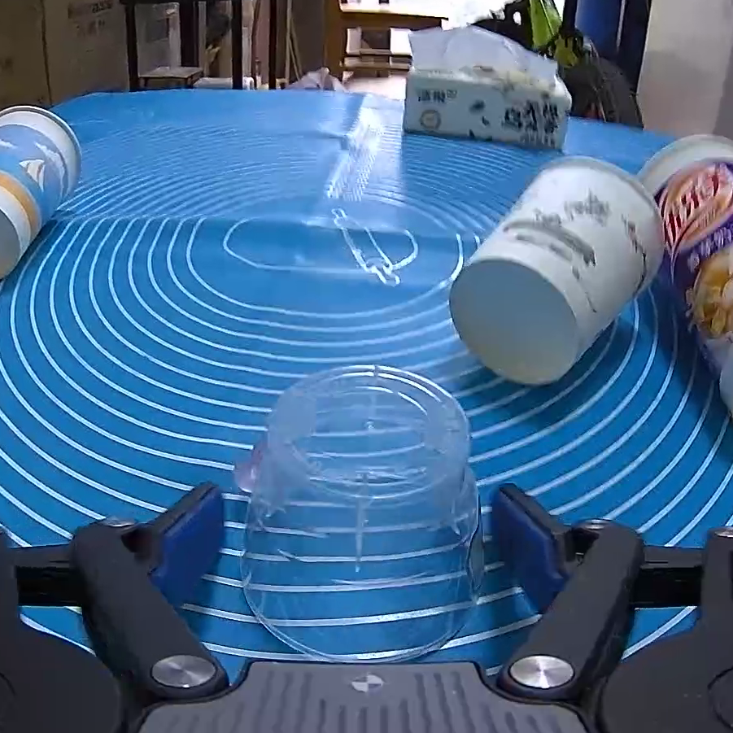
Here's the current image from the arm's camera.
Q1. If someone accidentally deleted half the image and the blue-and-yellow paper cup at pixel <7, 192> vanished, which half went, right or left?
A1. Left.

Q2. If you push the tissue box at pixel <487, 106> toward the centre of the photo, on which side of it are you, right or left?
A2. Right.

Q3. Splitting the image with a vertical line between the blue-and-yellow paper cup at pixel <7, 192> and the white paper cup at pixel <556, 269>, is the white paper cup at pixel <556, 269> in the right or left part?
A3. Right.

